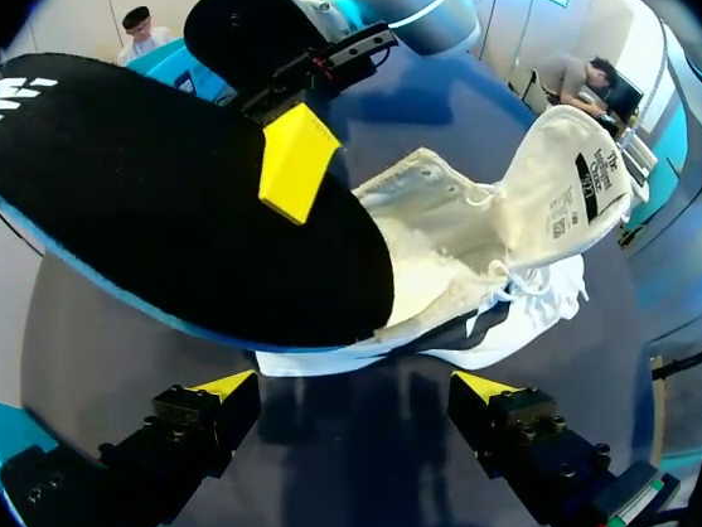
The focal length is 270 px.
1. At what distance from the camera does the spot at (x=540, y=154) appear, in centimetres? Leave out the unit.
9.7
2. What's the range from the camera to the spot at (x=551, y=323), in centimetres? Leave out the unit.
15.3
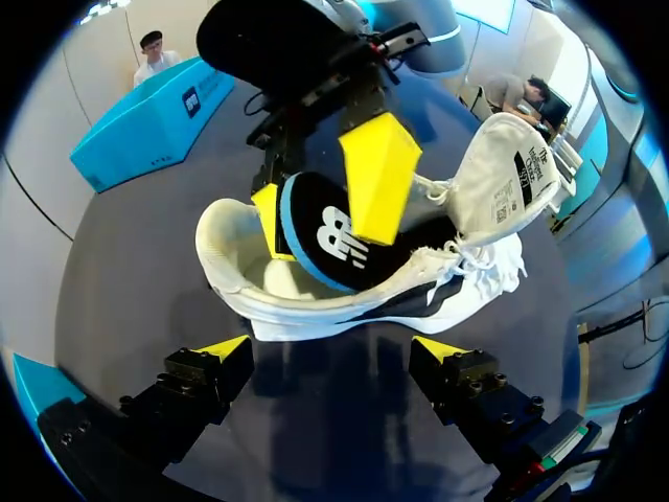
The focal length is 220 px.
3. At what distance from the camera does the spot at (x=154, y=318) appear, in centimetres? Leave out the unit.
18.0
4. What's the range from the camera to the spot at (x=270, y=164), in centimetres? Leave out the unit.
12.8
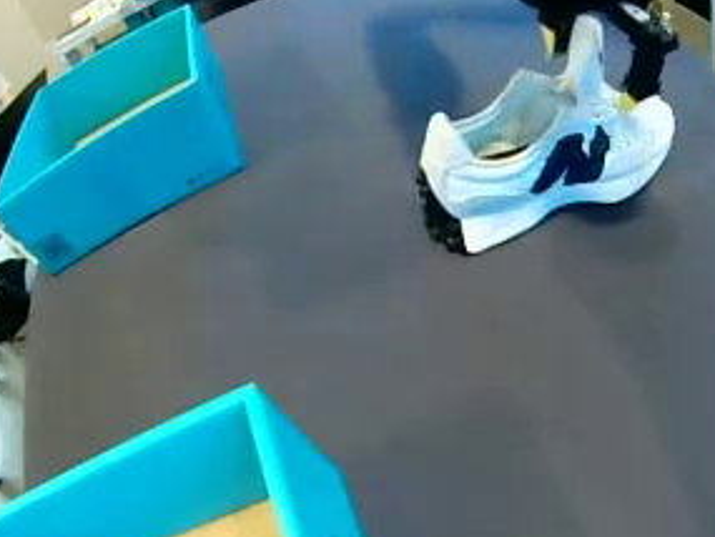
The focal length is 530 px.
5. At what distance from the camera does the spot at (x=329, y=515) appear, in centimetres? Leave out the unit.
29.0
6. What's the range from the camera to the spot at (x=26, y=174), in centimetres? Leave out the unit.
66.0
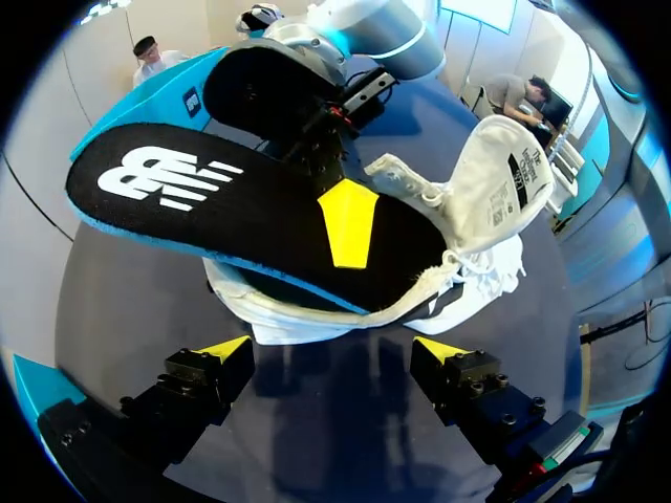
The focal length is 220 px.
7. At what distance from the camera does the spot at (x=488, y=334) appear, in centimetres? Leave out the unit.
18.3
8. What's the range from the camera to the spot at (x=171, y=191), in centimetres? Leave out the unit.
6.2
